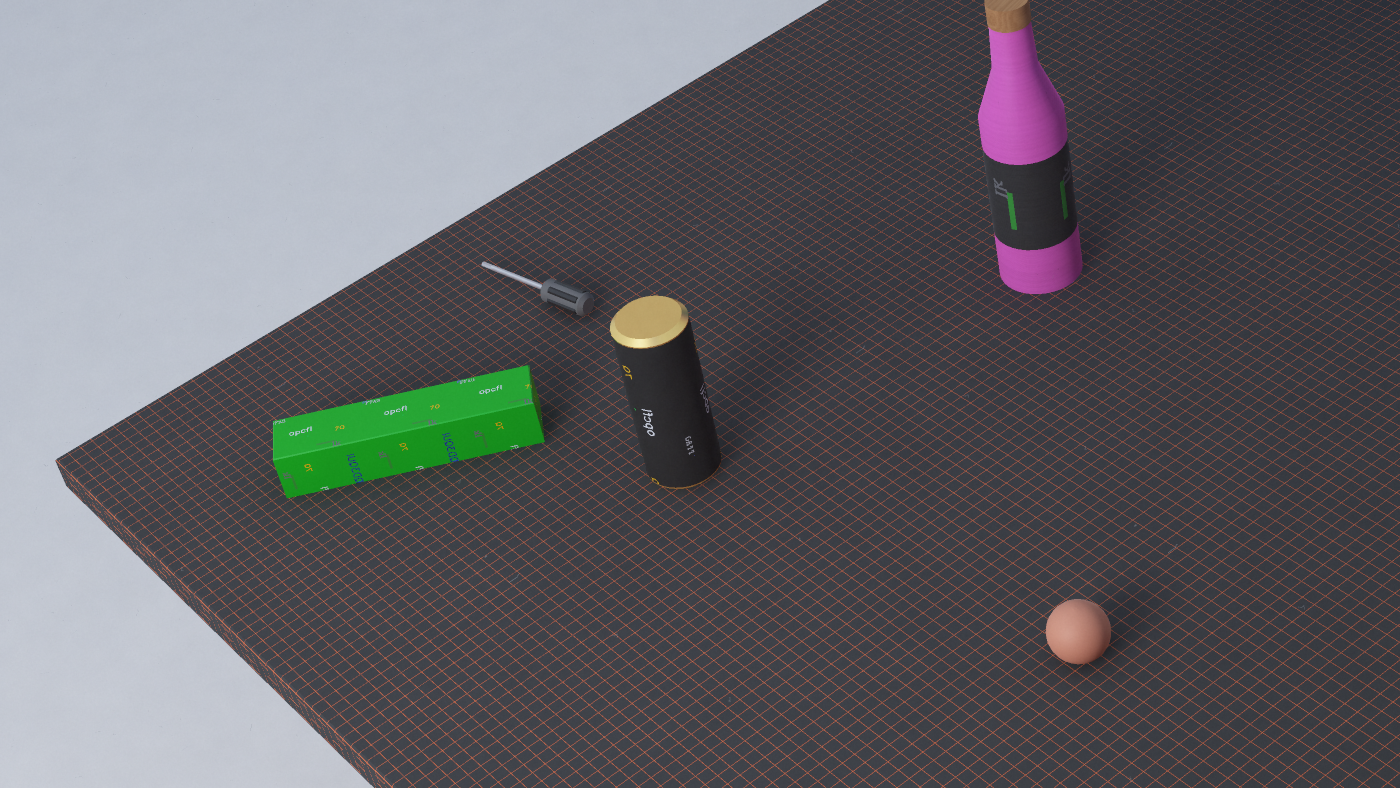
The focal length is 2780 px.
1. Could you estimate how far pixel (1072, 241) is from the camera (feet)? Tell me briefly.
6.5 ft.
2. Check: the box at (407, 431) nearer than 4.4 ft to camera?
No
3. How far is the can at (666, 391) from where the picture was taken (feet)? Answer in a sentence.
Its depth is about 6.1 ft.
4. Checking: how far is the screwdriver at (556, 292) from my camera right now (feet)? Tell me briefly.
6.8 ft from the camera.
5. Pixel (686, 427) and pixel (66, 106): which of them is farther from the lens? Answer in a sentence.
Pixel (66, 106) is further.
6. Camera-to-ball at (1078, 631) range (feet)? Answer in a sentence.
The ball at (1078, 631) sits about 5.5 ft away.
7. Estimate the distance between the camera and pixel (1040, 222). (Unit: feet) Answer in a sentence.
It's roughly 6.4 ft from the lens.
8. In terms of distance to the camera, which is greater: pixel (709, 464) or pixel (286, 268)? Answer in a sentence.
Pixel (286, 268) is the more distant one.
